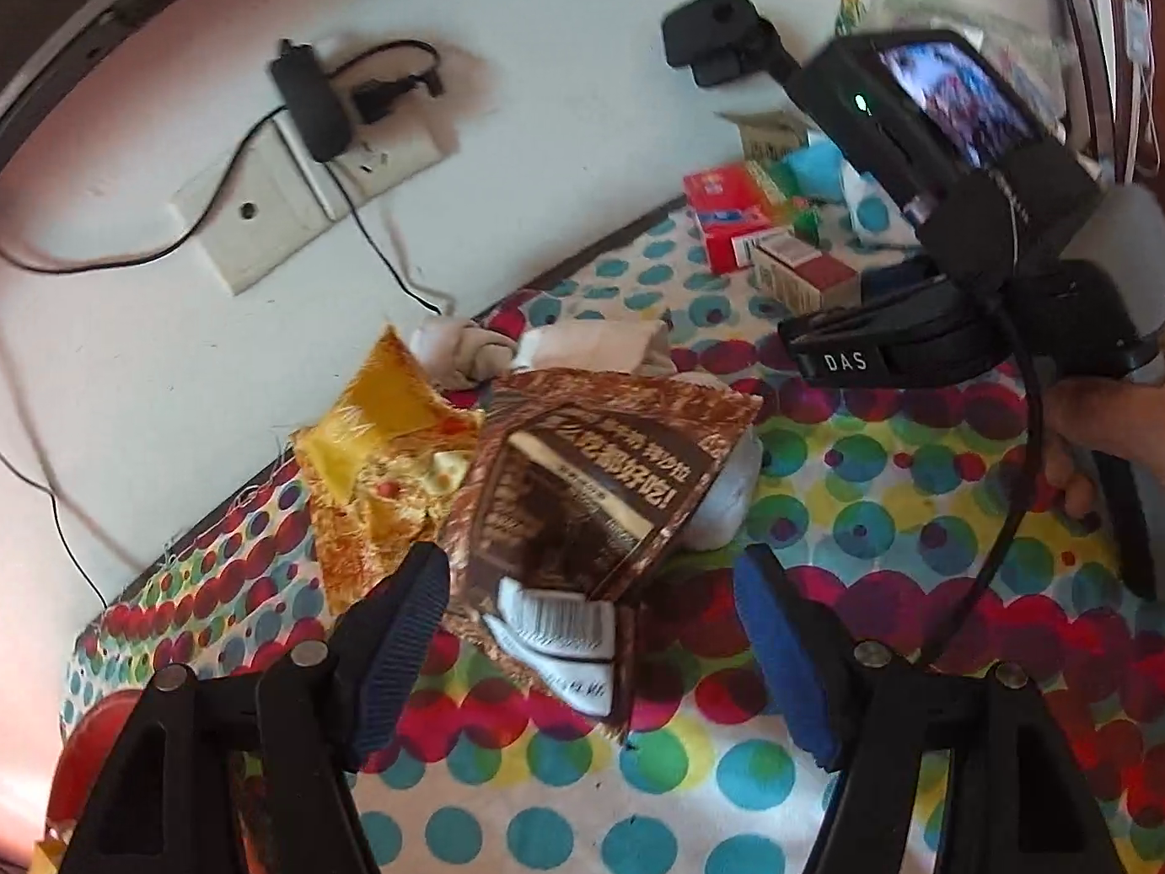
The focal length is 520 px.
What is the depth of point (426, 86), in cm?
28.1
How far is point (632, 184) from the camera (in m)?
0.40
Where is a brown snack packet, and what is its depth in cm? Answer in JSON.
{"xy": [587, 474], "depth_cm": 15.1}
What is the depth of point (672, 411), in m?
0.17
